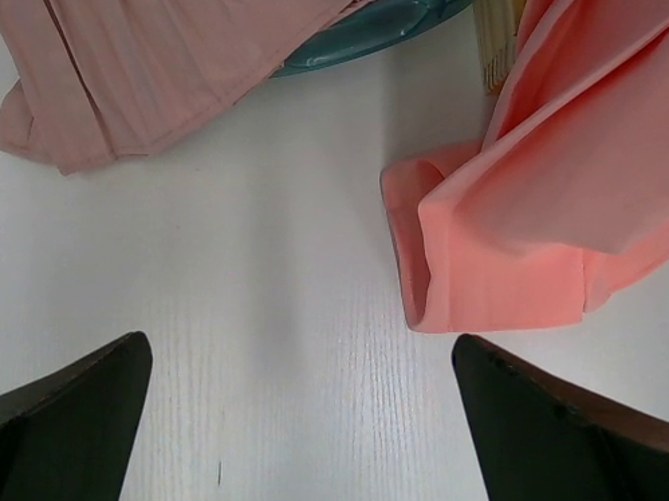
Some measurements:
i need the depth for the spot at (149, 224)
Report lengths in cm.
The depth is 33.3 centimeters.
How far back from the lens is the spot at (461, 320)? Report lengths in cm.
That's 34.2 centimeters.
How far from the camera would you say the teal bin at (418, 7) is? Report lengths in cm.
It's about 28.3 centimeters away.
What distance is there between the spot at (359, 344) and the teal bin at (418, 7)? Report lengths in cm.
It's about 19.9 centimeters.
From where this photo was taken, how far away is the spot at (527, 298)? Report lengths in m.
Estimated at 0.338 meters.
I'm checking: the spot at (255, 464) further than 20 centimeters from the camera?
yes
